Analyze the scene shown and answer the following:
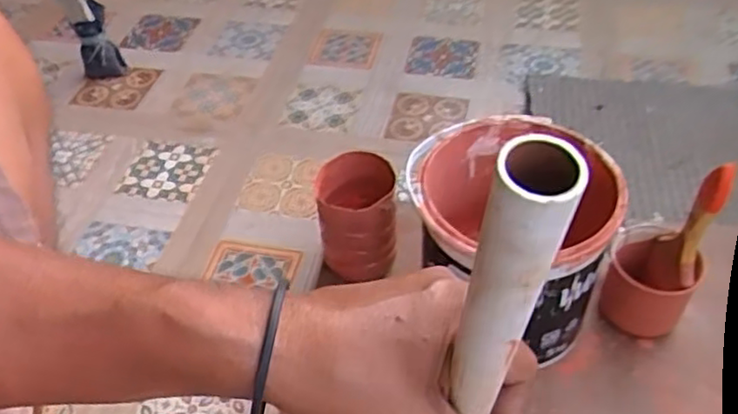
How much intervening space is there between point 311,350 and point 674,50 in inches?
39.46

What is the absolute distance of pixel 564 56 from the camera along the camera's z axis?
1.054m

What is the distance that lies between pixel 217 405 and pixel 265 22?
73.4 centimetres

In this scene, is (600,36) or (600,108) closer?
(600,108)

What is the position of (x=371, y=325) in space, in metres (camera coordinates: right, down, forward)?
(0.001, 0.048, 0.268)

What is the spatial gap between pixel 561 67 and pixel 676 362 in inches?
20.44

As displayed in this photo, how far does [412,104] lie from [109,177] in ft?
1.470

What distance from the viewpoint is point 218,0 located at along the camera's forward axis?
4.082ft

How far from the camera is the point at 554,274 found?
0.557 meters

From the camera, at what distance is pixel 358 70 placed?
3.484ft

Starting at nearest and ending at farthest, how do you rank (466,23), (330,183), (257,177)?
(330,183) < (257,177) < (466,23)

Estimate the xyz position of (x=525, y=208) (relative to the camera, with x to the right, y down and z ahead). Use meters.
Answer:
(0.038, 0.000, 0.161)

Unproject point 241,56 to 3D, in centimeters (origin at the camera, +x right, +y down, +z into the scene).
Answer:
(-21.5, -25.4, 112.1)

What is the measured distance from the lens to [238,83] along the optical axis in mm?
1059

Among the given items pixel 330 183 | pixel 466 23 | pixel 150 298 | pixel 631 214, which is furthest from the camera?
pixel 466 23

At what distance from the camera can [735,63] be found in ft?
3.420

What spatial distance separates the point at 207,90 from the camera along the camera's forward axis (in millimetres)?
1045

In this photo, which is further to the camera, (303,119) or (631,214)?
(303,119)

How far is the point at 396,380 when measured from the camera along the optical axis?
25.7 centimetres

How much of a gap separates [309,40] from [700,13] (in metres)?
0.667

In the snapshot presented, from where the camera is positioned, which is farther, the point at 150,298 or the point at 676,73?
the point at 676,73

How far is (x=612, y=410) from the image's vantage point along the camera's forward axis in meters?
0.647

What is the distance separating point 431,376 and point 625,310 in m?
0.484
